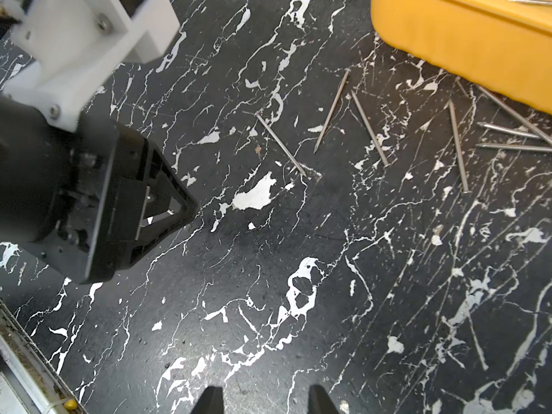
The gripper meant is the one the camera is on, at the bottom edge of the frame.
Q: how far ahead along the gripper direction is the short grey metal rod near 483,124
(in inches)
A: About 6.1in, forward only.
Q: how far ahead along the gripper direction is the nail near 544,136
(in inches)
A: About 5.4in, forward only.
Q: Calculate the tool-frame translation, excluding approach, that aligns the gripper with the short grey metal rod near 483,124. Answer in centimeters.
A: The alignment correction needed for the short grey metal rod near 483,124 in the tool frame is 15.7cm to the right and 6.7cm up.
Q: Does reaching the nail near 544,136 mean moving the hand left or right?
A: It's right for the nail near 544,136.
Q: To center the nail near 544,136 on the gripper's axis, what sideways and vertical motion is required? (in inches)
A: Aligning the claw with the nail near 544,136 in the gripper frame takes 7.3in to the right and 2.4in up.
